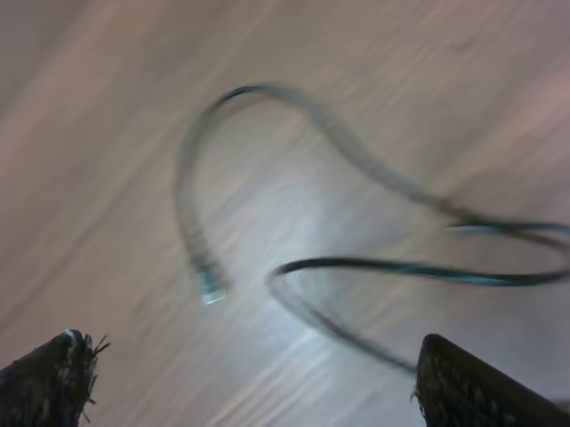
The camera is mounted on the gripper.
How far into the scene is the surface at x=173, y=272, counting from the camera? Looks like 0.335m.
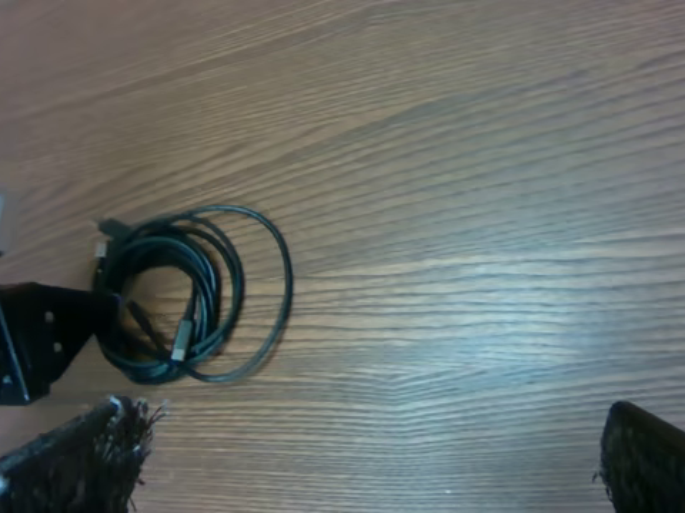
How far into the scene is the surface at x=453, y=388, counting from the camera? Looks like 0.279m.
